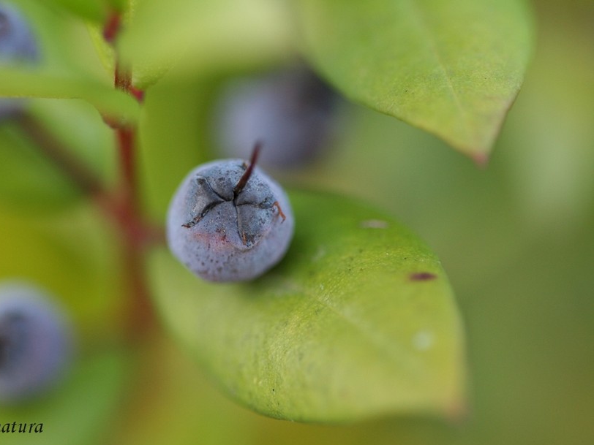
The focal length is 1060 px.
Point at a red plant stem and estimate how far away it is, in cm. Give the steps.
Pixel: (129, 202)
Endpoints: (115, 12), (135, 340)
Size in the image = √((135 − 115)² + (340 − 12)²) = 329 px
True size ≈ 2.5 cm
Distance from the camera = focal length × true size ÷ size in the image = 1060 × 2.5 ÷ 329 = 8.1 cm
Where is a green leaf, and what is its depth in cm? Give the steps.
Pixel: (327, 320)
Endpoints: (160, 311), (461, 329)
Size in the image = √((461 − 160)² + (329 − 311)²) = 302 px
True size ≈ 1.7 cm
Distance from the camera = focal length × true size ÷ size in the image = 1060 × 1.7 ÷ 302 = 6.0 cm
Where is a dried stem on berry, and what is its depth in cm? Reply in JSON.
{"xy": [248, 169], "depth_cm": 6.2}
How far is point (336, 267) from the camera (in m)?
0.07
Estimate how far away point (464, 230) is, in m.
0.11
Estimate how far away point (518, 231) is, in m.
0.10
